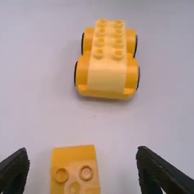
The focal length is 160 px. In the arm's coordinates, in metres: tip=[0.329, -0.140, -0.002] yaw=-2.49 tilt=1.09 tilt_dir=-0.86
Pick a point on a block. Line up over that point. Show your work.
Block: at (75, 174)
Where the gripper would land: (85, 162)
Error right in the image ≈ -0.007 m
Error up in the image ≈ -0.007 m
Image right, in the arm's axes = (cos(yaw), sin(yaw)) = (cos(-2.49), sin(-2.49)) = (-0.795, -0.606)
Image up, in the arm's axes = (-sin(yaw), cos(yaw)) = (0.606, -0.795)
Move = error right × image right + error up × image up = -0.007 × (-0.795, -0.606) + (-0.007) × (0.606, -0.795) = (0.001, 0.010) m
Goal = tip + move = (0.329, -0.140) + (0.001, 0.010) = (0.330, -0.130) m
Distance to move = √(0.001² + 0.010²) = 0.010 m
Lined up before moving (within 0.02 m)? 0.010 < 0.02, so yes
